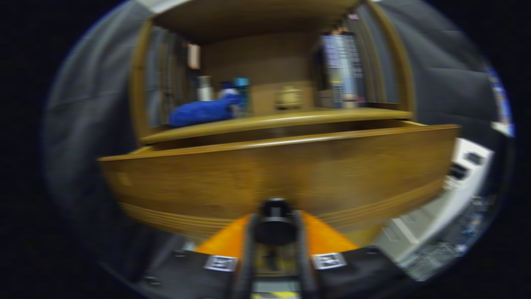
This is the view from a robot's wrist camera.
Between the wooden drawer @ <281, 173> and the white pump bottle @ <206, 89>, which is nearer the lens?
The wooden drawer, it seems.
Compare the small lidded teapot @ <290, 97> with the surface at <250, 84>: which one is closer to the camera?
Closer: the small lidded teapot @ <290, 97>
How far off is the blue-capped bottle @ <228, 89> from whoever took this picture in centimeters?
I'd estimate 54 centimeters.
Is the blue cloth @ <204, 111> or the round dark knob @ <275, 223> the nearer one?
The round dark knob is in front.
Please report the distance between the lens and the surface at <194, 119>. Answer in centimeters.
Maybe 38 centimeters.
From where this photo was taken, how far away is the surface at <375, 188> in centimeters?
Estimated at 15 centimeters.
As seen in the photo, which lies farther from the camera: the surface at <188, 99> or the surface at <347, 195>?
the surface at <188, 99>
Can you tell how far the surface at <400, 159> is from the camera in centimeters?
It's about 13 centimeters away.
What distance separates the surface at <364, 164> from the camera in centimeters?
14 centimeters.
